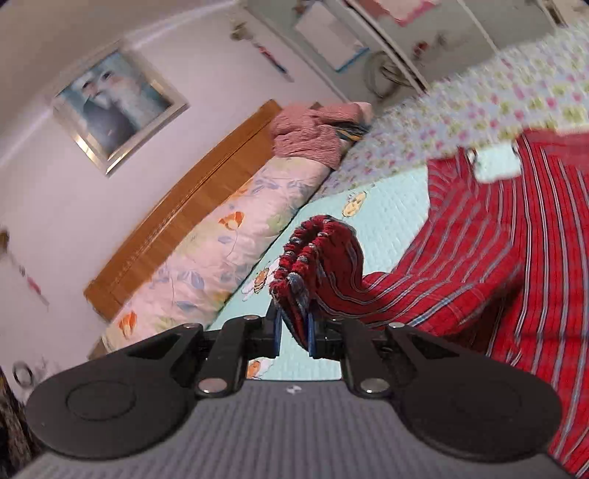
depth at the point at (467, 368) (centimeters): 5.7
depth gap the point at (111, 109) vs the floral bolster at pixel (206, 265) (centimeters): 44.1
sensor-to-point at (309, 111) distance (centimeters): 118.1
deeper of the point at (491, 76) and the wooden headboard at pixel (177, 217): wooden headboard at pixel (177, 217)
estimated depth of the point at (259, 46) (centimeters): 182.8
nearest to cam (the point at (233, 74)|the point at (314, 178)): point at (314, 178)
